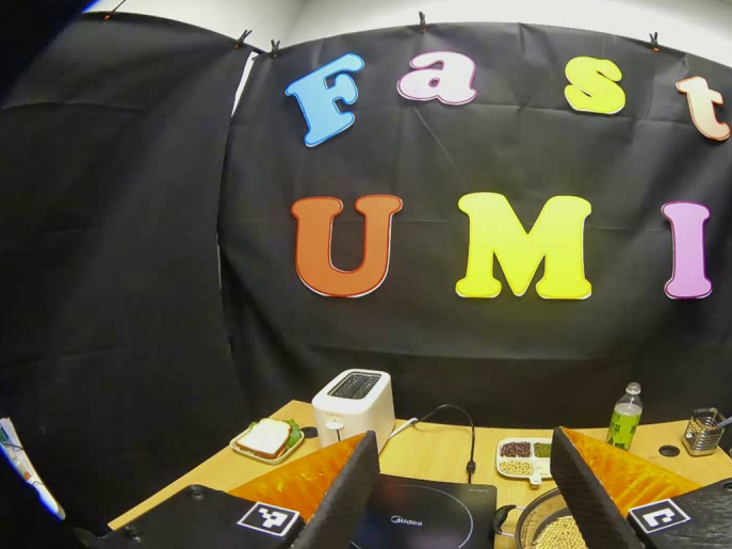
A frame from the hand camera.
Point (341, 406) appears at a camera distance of sixty-one centimetres.
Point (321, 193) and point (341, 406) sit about sixty-five centimetres from each other.
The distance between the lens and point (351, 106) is ninety-three centimetres.
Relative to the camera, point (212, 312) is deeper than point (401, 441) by twenty-four centimetres.
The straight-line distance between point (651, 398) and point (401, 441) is sixty-nine centimetres.
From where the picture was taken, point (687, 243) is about sixty centimetres away.
